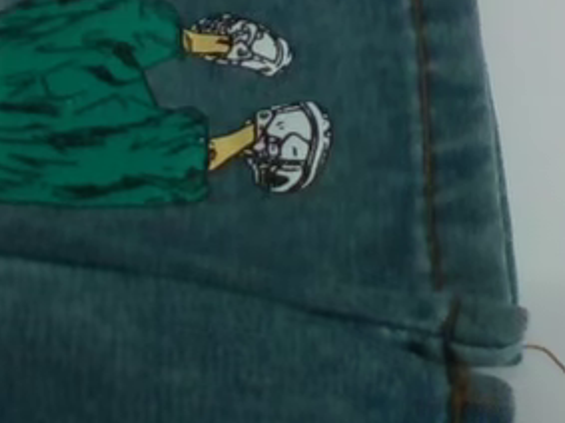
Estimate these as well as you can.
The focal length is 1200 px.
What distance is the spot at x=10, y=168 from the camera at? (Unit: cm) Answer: Somewhere near 27.4 cm.
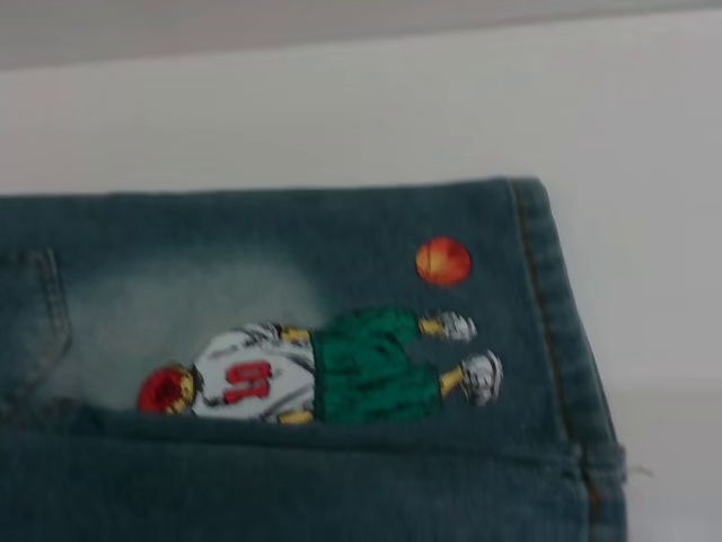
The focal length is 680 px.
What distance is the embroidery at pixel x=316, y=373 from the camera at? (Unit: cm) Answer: Somewhere near 31.3 cm.
